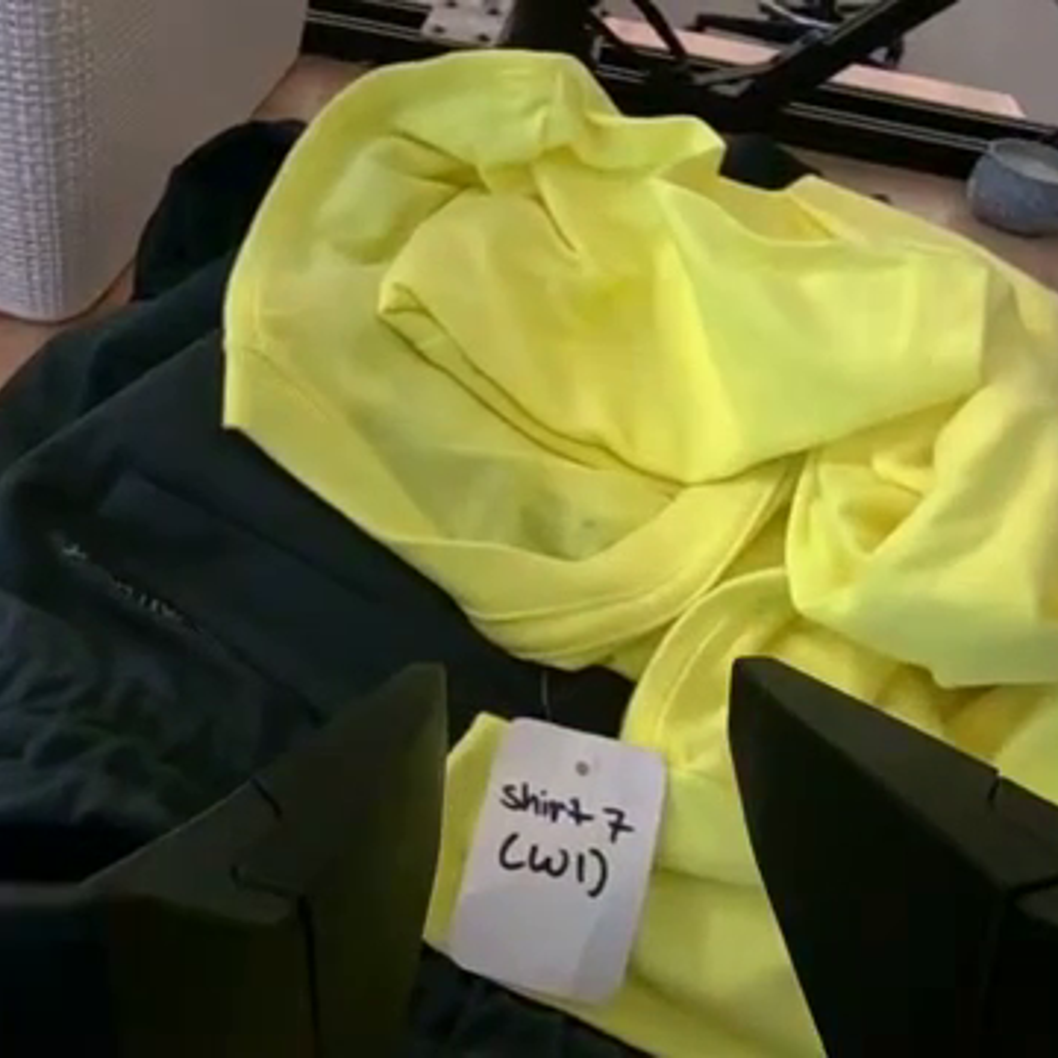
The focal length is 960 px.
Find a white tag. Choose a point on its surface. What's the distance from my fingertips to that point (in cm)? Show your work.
Where the fingertips would meet: pixel (580, 704), depth ~ 11.0 cm
White tag: pixel (553, 862), depth ~ 18.7 cm
Forward = object depth - fingertip depth = 18.7 - 11.0 = 7.7 cm
Right of the fingertips ~ 0.2 cm
Down from the fingertips ~ 4.5 cm
Distance = sqrt(forward**2 + right**2 + down**2) = sqrt(7.7**2 + 0.2**2 + 4.5**2) = 8.9 cm
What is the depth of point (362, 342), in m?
0.252
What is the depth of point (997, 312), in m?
0.218
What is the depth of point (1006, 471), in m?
0.199
